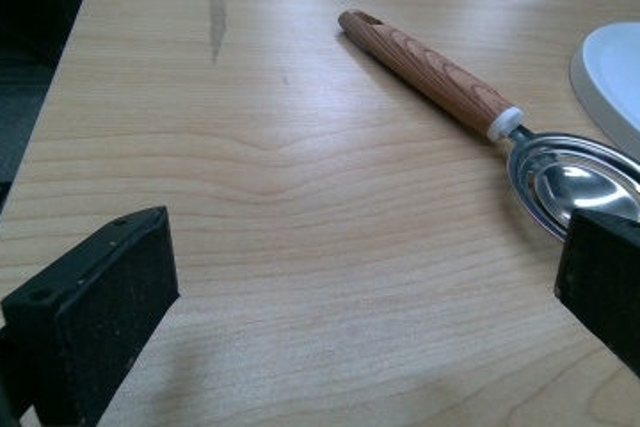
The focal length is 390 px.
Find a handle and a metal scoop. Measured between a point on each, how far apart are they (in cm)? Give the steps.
Handle: pixel (464, 96), depth ≈ 17.8 cm
Metal scoop: pixel (569, 173), depth ≈ 16.2 cm
Gap across the image ≈ 5.3 cm
Depth gap = 17.8 − 16.2 = 1.6 cm
Straight-line distance = √(gap across the image² + depth gap²) = √(5.3² + 1.6²) = 5.5 cm
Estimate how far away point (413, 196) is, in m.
0.157
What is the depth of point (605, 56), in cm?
24.0
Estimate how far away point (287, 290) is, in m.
0.123
